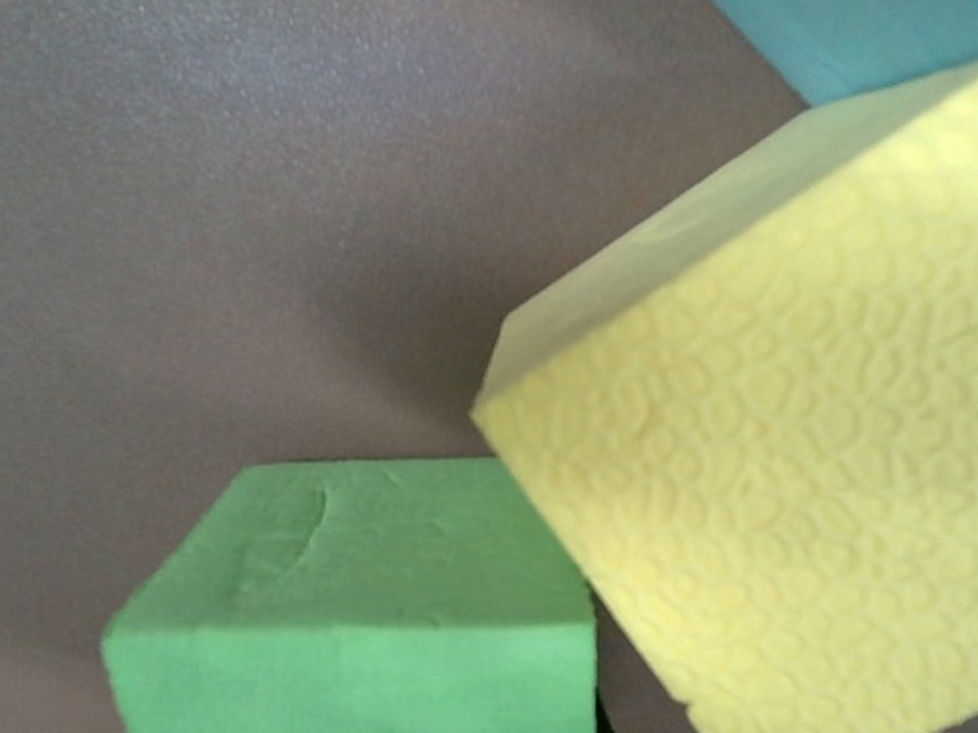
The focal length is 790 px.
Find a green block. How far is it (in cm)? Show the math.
Location: (361, 644)
Opposite edges: (114, 689), (596, 689)
Size in the image = 596 − 114 = 482 px
Physical size ≈ 6.1 cm
Depth = focal length × physical size ÷ size in the image = 790 × 6.1 ÷ 482 = 10.0 cm
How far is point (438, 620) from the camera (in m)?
0.095
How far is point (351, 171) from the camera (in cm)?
13.6
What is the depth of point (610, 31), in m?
0.126
